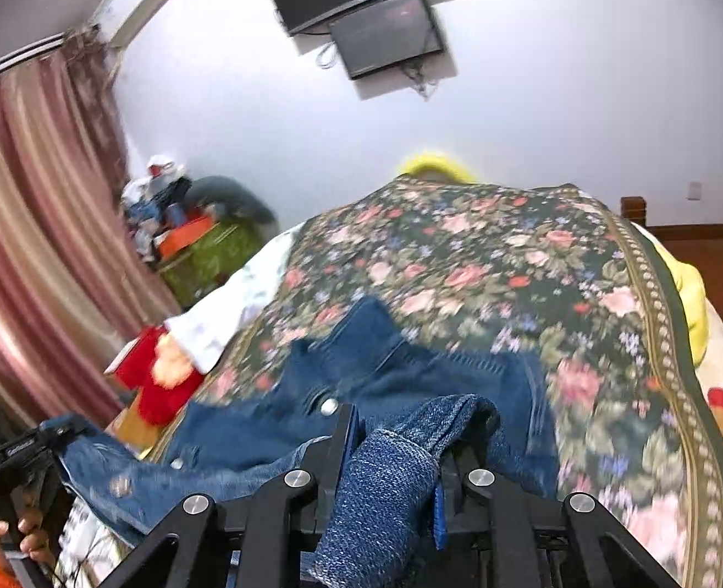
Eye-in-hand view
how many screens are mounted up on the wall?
two

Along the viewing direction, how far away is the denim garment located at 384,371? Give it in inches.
14.2

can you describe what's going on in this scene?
a black gripper is holding part of a blue denim garment that's spread over a dark floral cloth, and someone's fingers are visible on another black device at the left edge. behind it is a pale wall, with a striped curtain and a pile of assorted stuff off to the left.

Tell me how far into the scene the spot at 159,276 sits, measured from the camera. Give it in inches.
66.0

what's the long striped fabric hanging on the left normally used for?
covering a window

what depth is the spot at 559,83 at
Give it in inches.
37.9

